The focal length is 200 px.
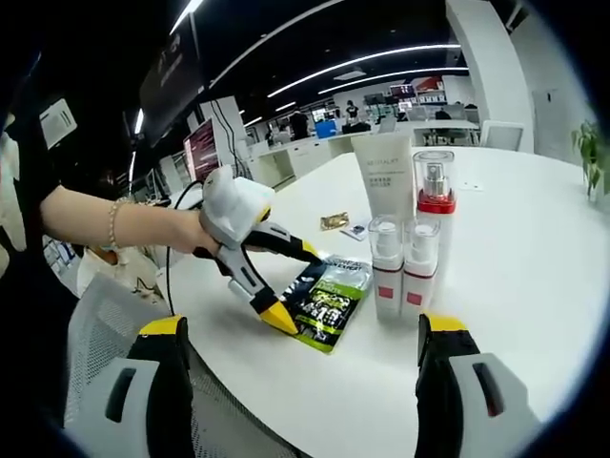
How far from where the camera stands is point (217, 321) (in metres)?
0.280

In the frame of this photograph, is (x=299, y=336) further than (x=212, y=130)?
No

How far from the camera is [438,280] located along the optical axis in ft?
0.583

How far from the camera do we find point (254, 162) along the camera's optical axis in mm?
3614

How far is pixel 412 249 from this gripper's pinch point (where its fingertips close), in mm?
86

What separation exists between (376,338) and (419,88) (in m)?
6.266

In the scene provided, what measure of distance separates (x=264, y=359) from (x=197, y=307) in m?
0.190

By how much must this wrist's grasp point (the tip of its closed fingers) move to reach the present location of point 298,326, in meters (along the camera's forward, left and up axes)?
(0.105, 0.016, -0.067)

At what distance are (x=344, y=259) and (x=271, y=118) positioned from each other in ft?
19.784

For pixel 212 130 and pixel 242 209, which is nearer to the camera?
pixel 242 209

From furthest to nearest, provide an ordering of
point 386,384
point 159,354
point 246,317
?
1. point 246,317
2. point 386,384
3. point 159,354

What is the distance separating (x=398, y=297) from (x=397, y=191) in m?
0.103

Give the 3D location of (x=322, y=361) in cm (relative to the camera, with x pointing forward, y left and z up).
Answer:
(18.4, -2.2, -14.3)

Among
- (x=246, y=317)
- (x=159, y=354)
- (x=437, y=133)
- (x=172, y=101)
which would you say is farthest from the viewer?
(x=437, y=133)

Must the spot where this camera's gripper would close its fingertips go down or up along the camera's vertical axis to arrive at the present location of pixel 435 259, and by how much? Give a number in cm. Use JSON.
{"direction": "up", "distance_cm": 3.2}

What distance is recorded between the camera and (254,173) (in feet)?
12.288

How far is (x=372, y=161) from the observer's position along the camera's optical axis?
181mm

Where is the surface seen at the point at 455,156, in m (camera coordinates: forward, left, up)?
(0.617, -0.630, 0.300)

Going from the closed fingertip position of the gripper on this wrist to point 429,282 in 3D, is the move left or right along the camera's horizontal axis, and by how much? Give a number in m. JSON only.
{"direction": "right", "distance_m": 0.096}

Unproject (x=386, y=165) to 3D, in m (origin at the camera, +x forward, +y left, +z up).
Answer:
(0.174, -0.080, 0.061)

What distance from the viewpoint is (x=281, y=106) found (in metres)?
5.127

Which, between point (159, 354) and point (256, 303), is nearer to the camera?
point (159, 354)

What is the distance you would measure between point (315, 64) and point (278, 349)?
18.194 ft

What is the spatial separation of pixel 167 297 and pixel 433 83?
256.28 inches

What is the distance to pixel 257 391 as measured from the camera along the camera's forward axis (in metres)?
0.164

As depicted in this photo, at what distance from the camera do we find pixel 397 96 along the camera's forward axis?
3.815 meters

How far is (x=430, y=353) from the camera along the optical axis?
6.0cm
